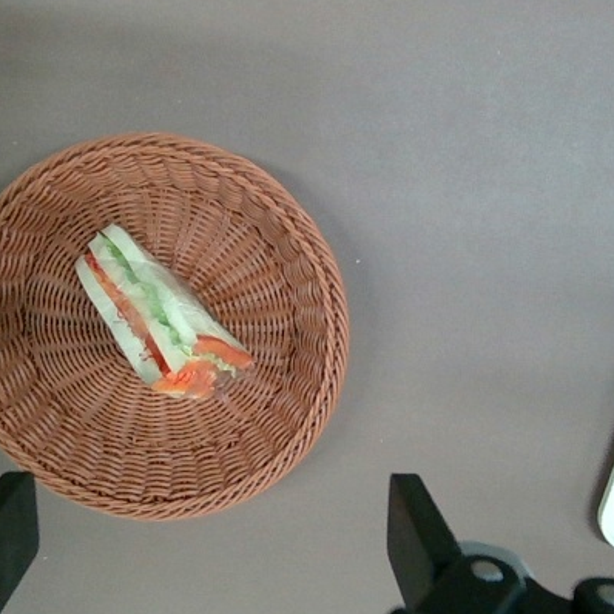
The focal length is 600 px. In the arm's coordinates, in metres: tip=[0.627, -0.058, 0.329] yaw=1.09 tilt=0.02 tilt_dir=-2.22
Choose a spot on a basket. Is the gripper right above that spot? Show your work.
Basket: at (128, 451)
Going straight down, the gripper lands at: (253, 293)
Error right in the image: about -0.106 m
Error up in the image: about -0.133 m
Image right, in the arm's axes = (cos(yaw), sin(yaw)) = (cos(1.09), sin(1.09)) = (0.462, 0.887)
Image up, in the arm's axes = (-sin(yaw), cos(yaw)) = (-0.887, 0.462)
Move = error right * image right + error up * image up = -0.106 * (0.462, 0.887) + (-0.133) * (-0.887, 0.462) = (0.069, -0.155) m
Goal = tip + move = (0.627, -0.058) + (0.069, -0.155) = (0.696, -0.213) m
Distance to move = sqrt(0.069^2 + (-0.155)^2) = 0.170 m
Lined up (within 0.02 m)? 0.170 >= 0.02, so no
